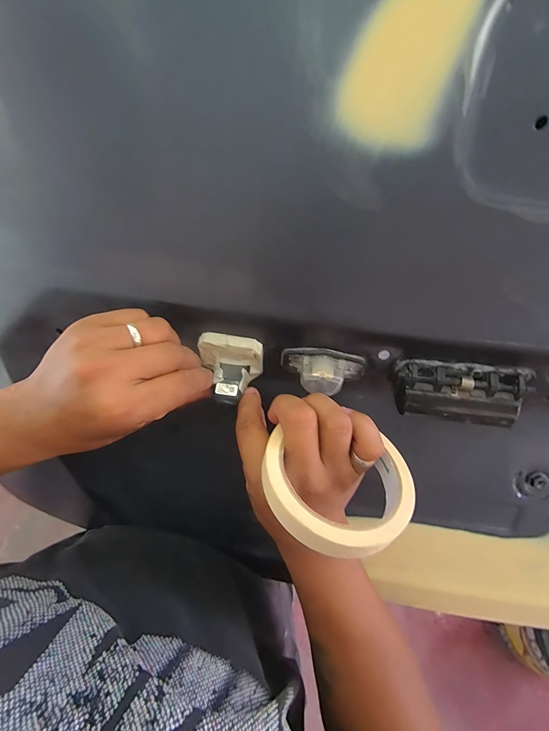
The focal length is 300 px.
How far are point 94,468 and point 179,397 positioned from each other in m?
0.240

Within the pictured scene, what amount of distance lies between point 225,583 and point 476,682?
4.434 feet

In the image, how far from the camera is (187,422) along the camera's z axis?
407 mm

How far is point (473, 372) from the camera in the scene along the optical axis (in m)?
0.239

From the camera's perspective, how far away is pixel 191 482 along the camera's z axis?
39.8 centimetres

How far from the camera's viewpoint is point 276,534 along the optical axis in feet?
0.854

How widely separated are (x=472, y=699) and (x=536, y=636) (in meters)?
0.328

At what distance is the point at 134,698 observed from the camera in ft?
0.566

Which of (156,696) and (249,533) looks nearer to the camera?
(156,696)

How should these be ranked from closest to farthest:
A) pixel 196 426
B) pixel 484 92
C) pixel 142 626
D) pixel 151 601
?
1. pixel 484 92
2. pixel 142 626
3. pixel 151 601
4. pixel 196 426

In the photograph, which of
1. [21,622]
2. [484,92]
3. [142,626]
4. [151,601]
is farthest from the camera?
[151,601]

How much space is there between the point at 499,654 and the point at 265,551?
1.315 m

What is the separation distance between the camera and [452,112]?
16.4 centimetres

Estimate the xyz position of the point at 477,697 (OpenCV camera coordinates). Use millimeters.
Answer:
(681, 1118, 1024)

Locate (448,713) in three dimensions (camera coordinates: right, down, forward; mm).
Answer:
(570, 1143, 1000)

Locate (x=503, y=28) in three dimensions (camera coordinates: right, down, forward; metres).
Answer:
(0.114, -0.168, 0.152)

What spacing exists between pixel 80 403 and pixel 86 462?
224mm

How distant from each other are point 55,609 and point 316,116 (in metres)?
0.357

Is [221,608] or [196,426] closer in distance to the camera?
[221,608]

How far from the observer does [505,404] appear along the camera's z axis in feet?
0.787

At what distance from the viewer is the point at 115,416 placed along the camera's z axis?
18.2cm

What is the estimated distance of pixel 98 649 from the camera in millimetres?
195

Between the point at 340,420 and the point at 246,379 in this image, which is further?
the point at 246,379
